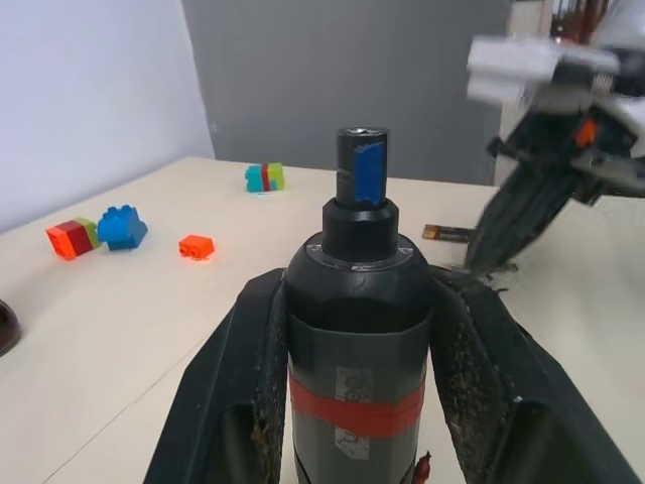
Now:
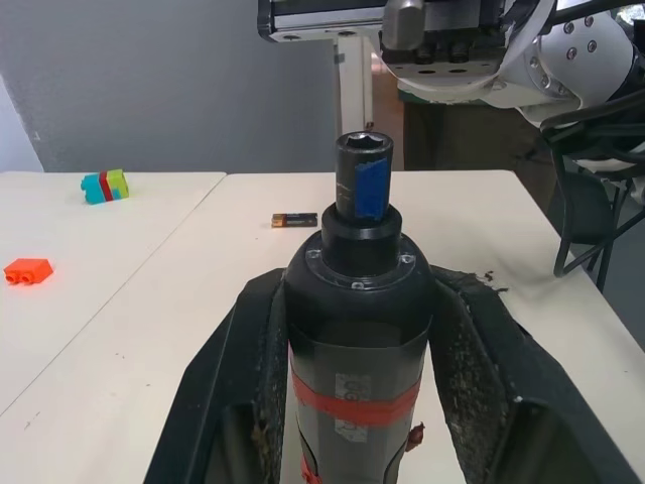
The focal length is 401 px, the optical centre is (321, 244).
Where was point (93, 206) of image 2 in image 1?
[252, 194]
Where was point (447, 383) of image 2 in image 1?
on the gripper
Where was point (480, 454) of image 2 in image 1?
on the gripper
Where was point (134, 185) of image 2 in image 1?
[290, 178]
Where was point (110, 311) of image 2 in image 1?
hidden
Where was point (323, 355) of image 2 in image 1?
on the gripper
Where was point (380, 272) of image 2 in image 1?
on the gripper
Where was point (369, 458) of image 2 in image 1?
on the gripper
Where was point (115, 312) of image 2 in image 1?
hidden
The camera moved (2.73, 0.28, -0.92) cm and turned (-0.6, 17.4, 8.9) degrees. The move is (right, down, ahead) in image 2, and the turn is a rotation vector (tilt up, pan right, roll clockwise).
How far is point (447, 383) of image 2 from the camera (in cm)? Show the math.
Same point in image 1: it moves with the camera, so can't triangulate
Depth by eye ≈ 8.1 cm
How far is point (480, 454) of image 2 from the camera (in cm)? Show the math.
Same point in image 1: it moves with the camera, so can't triangulate
Depth by eye ≈ 6.7 cm
